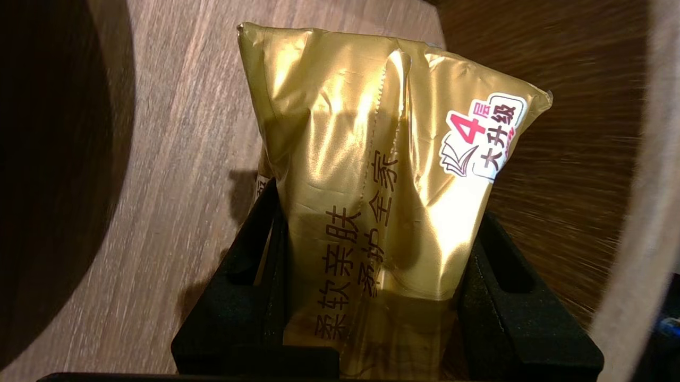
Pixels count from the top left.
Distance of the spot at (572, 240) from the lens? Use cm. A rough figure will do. 12 cm
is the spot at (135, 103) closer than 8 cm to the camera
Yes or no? No
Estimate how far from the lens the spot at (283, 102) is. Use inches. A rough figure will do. 3 in
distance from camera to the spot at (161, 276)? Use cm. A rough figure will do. 17 cm
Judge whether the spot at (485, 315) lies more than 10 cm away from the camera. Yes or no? No
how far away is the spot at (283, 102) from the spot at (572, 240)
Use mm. 109 mm
